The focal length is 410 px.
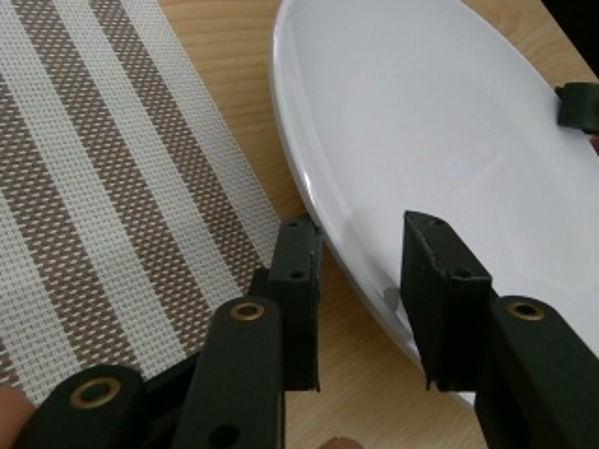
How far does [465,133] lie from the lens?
19.6 centimetres

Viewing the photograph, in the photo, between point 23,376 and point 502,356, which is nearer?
point 502,356

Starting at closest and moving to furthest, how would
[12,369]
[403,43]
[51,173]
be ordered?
1. [12,369]
2. [51,173]
3. [403,43]

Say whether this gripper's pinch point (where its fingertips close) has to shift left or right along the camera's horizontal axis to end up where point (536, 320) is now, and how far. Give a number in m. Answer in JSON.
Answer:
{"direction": "right", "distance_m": 0.022}

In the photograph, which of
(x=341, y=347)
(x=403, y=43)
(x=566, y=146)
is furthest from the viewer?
(x=566, y=146)

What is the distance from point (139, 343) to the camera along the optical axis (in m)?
0.107

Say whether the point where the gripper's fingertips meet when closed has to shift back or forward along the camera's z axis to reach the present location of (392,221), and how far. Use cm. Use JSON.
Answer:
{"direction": "forward", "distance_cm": 2.9}

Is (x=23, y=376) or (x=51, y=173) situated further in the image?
(x=51, y=173)

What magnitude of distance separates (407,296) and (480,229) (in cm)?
10.1

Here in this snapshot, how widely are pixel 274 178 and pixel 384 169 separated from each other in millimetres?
44

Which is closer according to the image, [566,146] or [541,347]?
[541,347]

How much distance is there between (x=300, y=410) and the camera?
0.394ft

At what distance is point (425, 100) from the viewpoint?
189 millimetres

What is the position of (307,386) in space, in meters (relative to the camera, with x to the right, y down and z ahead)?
(0.002, 0.033, 0.082)

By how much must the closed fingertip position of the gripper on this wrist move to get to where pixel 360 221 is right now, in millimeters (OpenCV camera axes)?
(2, -8, 12)

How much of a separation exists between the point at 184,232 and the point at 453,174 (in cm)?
12.2

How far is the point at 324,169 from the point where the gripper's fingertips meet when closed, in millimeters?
27

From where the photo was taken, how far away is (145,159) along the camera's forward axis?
0.426ft

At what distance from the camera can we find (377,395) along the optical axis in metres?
0.135

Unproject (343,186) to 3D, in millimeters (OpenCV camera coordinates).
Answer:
(14, -12, 130)

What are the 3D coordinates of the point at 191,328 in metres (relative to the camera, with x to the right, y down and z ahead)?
(-0.030, 0.029, 0.115)

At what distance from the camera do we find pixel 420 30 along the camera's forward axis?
0.196 m

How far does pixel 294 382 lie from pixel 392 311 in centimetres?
2.9

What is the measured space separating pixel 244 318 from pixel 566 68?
0.468 meters

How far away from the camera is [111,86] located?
13.5cm

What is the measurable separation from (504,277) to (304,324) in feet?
0.417

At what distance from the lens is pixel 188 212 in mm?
129
